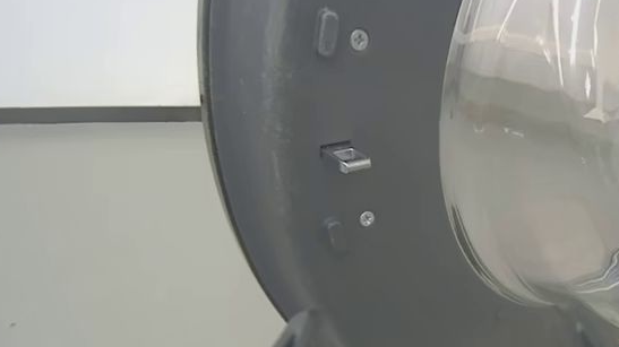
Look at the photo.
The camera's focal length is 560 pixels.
which is deeper the open door at 364,172 or the point at 72,318 -> The point at 72,318
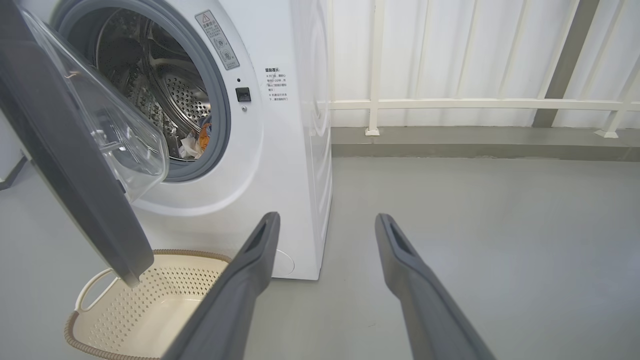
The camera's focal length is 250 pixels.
which is deeper the white railing at 475,103 or the machine at 280,165 -> The white railing
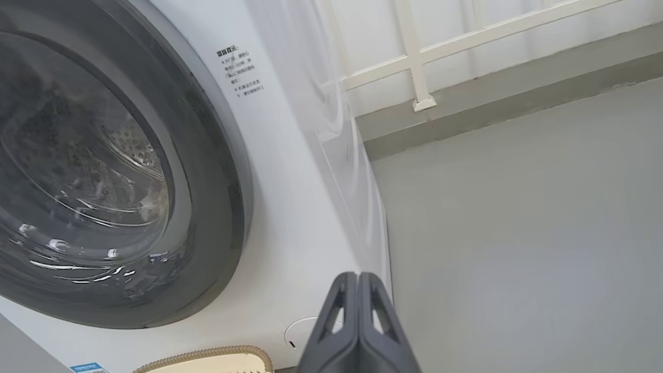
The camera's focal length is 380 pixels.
which is deeper the point at 348,18 or the point at 429,214 -> The point at 348,18
